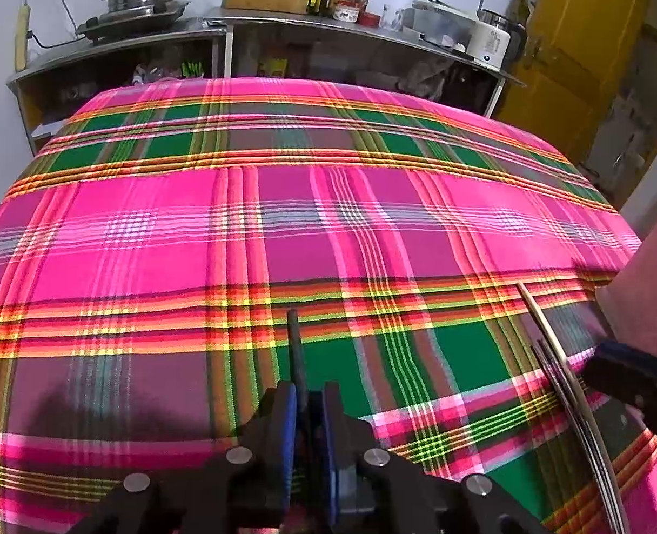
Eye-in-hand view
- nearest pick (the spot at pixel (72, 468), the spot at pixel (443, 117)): the spot at pixel (72, 468)
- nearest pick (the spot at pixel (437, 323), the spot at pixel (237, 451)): the spot at pixel (237, 451)
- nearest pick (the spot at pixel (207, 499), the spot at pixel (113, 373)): the spot at pixel (207, 499)
